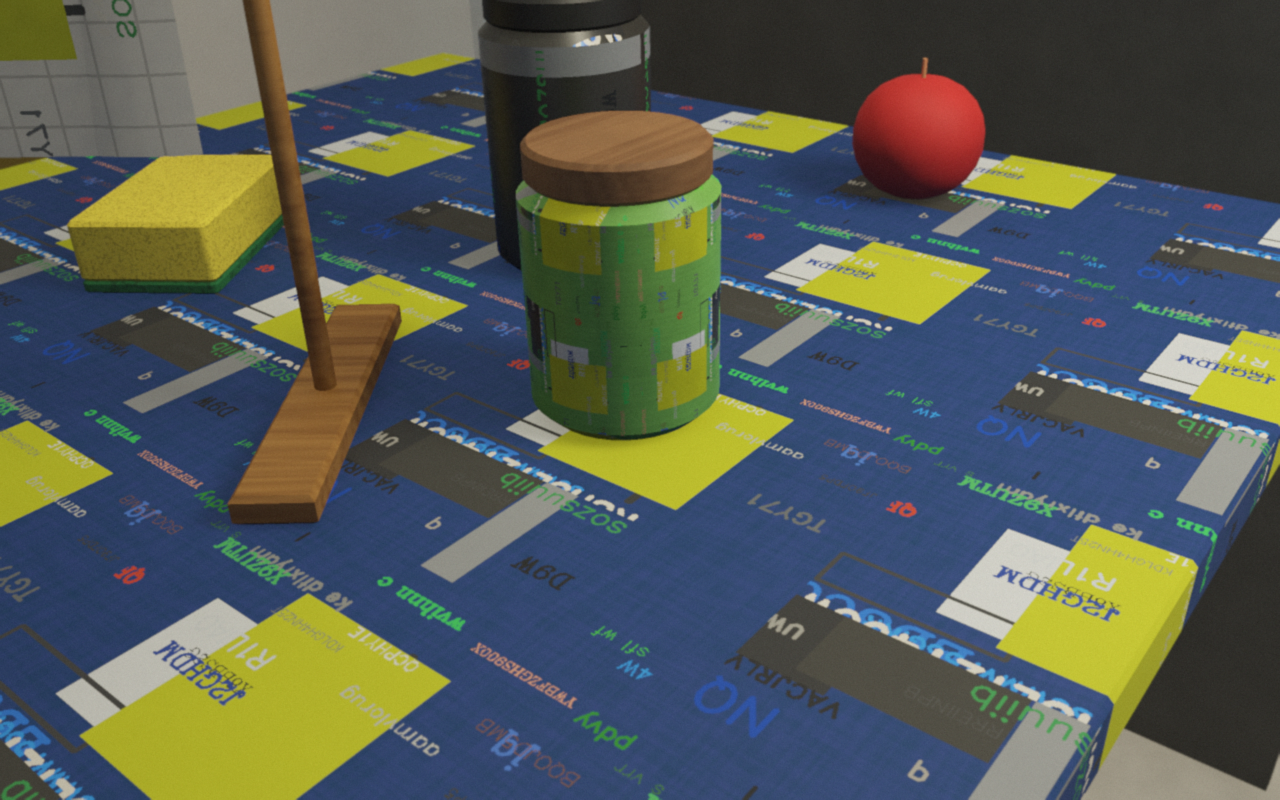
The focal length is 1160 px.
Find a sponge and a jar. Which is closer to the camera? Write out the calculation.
Sponge: pixel (178, 225), depth: about 56.0 cm
Jar: pixel (621, 271), depth: about 40.4 cm
Compare the depths: 40.4 < 56.0
Answer: jar
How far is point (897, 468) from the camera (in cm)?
42.4
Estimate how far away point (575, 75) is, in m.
0.53
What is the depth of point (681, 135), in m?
0.42
